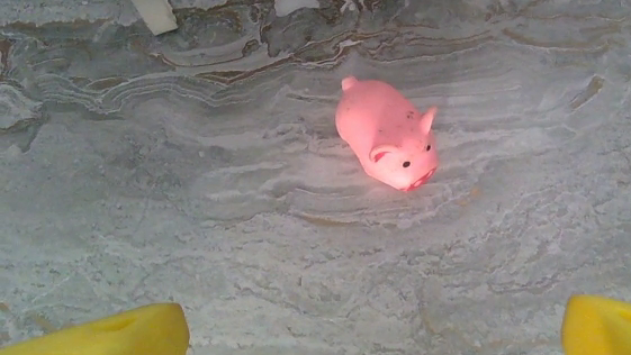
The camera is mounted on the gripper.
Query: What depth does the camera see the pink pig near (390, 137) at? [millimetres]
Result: about 165 millimetres
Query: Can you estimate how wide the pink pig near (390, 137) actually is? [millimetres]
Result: about 44 millimetres
